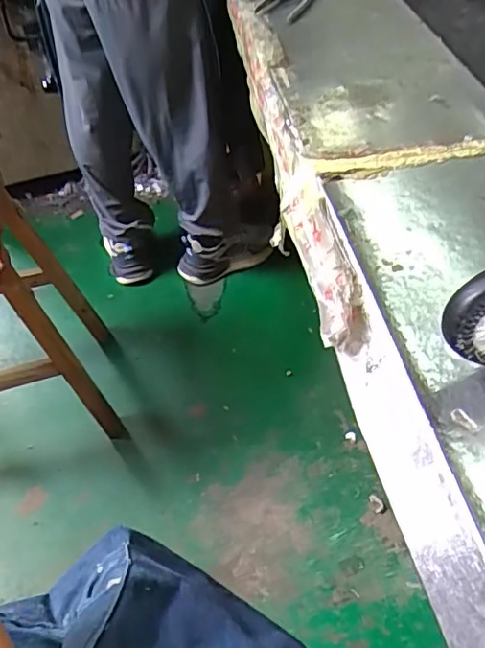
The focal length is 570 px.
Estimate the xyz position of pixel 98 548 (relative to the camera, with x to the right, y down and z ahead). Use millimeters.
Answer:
(-129, 201, 492)

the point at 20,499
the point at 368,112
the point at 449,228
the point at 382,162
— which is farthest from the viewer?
the point at 20,499

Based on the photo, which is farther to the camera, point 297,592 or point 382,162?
point 297,592

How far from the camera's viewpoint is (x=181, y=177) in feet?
4.11

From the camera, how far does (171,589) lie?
1.496 feet

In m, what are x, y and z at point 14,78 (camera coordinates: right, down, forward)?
(-0.623, -0.669, 1.577)

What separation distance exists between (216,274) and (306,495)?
0.66 meters

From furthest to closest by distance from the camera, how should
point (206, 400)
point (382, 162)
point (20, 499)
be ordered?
1. point (206, 400)
2. point (20, 499)
3. point (382, 162)

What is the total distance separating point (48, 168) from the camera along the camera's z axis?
5.733 feet

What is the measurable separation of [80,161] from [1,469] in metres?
0.75

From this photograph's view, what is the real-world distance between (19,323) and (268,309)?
23.87 inches

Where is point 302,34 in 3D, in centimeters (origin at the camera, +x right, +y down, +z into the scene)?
(8.9, -43.0, 87.4)

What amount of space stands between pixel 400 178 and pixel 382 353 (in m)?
0.23

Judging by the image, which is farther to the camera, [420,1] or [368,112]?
[420,1]

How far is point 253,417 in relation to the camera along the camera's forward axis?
1.21 metres

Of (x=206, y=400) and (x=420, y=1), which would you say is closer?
(x=420, y=1)

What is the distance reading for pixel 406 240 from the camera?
501 millimetres

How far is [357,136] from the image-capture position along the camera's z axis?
0.64m

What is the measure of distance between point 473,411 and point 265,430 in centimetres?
83.3

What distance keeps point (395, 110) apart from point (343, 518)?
71.0cm

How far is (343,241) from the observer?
495 mm

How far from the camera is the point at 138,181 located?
178.0cm

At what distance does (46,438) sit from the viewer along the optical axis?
1298 millimetres
